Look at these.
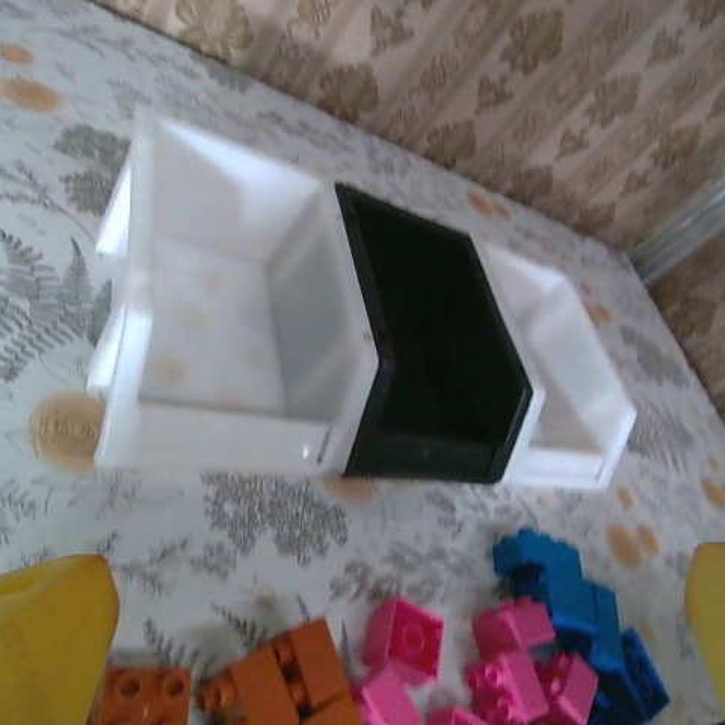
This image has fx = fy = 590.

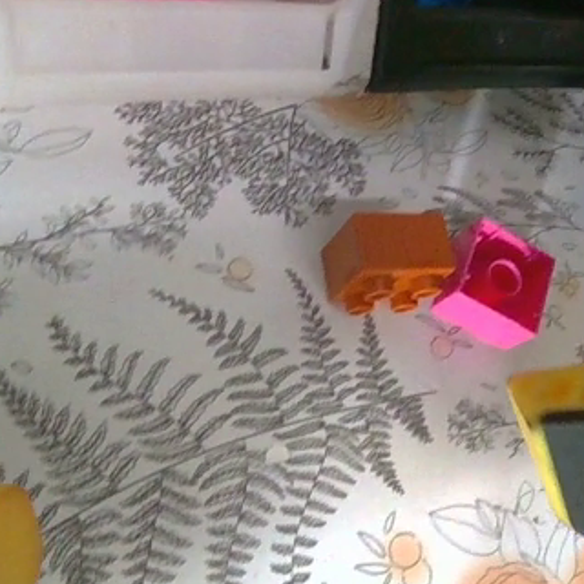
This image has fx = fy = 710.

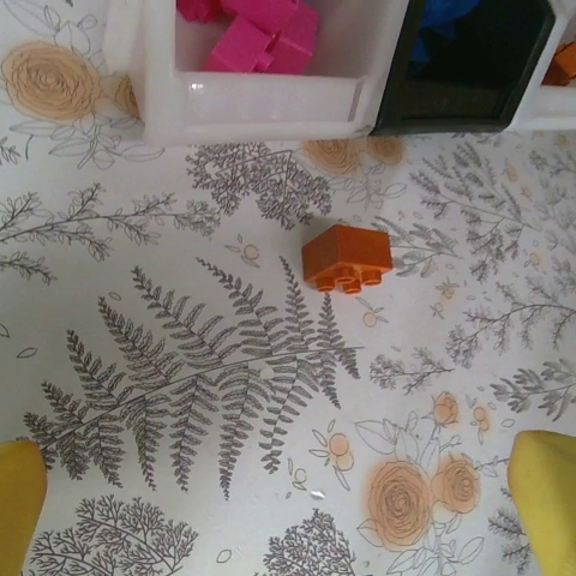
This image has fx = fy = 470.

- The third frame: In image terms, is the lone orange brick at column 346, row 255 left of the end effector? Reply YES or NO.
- NO
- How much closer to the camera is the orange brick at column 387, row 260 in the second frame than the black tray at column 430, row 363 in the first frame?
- 0.238 m
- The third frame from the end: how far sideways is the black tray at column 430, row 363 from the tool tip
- right: 0.028 m
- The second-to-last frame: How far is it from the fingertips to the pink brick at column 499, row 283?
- 0.151 m
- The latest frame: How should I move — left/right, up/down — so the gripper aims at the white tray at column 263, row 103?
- left: 0.004 m; up: 0.055 m
